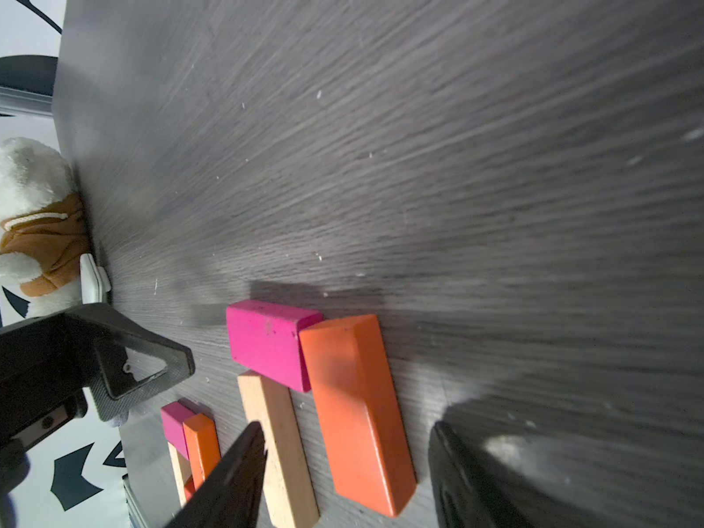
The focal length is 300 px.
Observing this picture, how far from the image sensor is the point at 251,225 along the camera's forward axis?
0.495 feet

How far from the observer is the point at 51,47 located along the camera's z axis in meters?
0.473

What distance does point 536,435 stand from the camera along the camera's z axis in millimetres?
77

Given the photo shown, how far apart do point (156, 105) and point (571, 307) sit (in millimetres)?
265

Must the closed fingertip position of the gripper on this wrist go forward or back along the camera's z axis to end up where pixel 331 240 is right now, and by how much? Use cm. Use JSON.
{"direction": "forward", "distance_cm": 2.0}

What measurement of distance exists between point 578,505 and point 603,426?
22 millimetres

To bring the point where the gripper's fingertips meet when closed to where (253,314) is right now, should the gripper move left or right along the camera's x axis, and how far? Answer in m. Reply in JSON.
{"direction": "left", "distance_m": 0.046}

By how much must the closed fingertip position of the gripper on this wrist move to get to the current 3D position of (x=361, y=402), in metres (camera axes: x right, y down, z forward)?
(0.002, -0.009, 0.002)

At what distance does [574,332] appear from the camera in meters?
0.068

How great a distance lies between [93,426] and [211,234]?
2.319 ft

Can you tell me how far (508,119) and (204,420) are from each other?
0.882 feet

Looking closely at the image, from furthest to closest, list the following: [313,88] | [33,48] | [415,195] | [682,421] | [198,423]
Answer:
[33,48] > [198,423] > [313,88] > [415,195] > [682,421]

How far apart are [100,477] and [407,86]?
890 mm

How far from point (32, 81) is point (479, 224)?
2.693ft

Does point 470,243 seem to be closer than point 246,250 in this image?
Yes

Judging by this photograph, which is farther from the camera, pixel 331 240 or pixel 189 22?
pixel 189 22

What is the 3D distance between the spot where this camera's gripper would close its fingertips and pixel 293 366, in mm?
36

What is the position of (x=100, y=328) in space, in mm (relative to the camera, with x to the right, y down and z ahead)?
(-141, 33, 165)

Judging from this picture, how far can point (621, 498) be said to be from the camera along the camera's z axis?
0.218 ft

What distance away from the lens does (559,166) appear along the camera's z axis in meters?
0.065

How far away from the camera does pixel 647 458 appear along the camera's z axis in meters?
0.062

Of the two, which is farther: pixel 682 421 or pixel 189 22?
pixel 189 22

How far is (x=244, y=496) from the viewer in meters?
0.064

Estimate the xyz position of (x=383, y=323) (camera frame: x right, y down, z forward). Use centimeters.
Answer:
(1.1, 2.0, 10.5)

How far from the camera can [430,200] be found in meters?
0.086

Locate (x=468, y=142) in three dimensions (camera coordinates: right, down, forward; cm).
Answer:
(3.0, -2.9, 7.7)

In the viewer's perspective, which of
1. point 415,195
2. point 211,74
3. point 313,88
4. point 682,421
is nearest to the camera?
point 682,421
